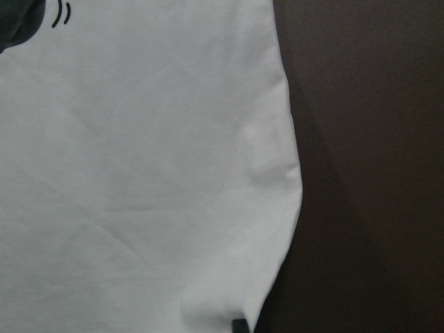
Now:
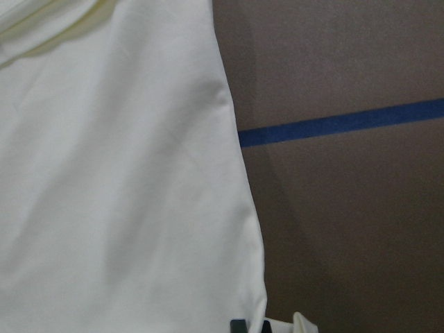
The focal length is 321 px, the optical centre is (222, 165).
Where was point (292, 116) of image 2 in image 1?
out of view
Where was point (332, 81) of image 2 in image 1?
out of view
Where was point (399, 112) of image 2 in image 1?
out of view
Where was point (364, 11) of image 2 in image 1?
out of view
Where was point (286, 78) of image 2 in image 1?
out of view
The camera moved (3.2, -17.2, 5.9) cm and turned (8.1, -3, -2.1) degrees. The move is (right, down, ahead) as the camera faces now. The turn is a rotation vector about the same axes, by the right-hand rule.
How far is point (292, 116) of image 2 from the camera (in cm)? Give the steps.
Same point in image 1: out of view, so can't triangulate
Depth: about 18.3 cm
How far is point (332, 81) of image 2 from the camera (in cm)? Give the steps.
Same point in image 1: out of view, so can't triangulate
Depth: about 18.1 cm
